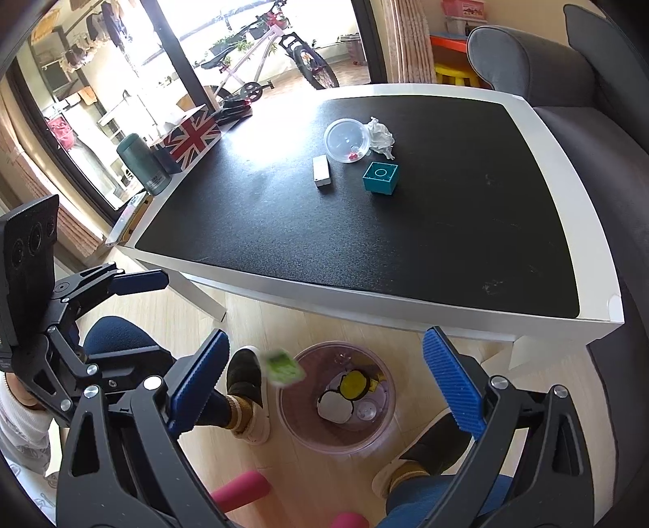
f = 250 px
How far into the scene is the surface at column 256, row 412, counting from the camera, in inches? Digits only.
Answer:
20.4
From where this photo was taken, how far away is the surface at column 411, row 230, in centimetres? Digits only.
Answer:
23.0
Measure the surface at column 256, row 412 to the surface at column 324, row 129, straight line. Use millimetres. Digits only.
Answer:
633
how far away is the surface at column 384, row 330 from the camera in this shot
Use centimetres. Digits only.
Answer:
62.8
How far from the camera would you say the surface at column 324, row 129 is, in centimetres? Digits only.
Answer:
39.1
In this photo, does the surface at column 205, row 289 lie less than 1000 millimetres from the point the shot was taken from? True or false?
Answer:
true
